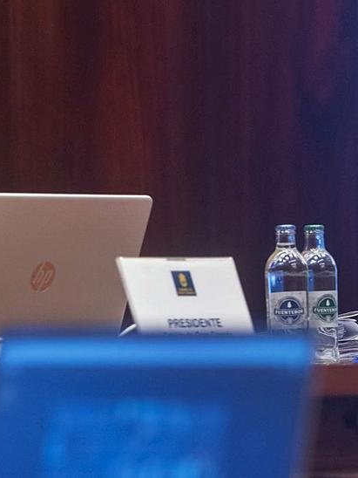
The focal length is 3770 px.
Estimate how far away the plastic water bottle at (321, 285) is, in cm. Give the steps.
Opposite edges: (317, 223), (327, 362)
Real size: about 16.2 cm
Apparent size = sqrt((327 - 317)^2 + (362 - 223)^2) = 139 px
Distance = focal length * real size / apparent size = 3770 * 16.2 / 139 = 439.4 cm
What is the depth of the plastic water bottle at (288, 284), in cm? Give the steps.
Opposite edges: (285, 223), (286, 331)
Real size: about 13.0 cm
Apparent size = sqrt((286 - 285)^2 + (331 - 223)^2) = 108 px
Distance = focal length * real size / apparent size = 3770 * 13.0 / 108 = 453.8 cm
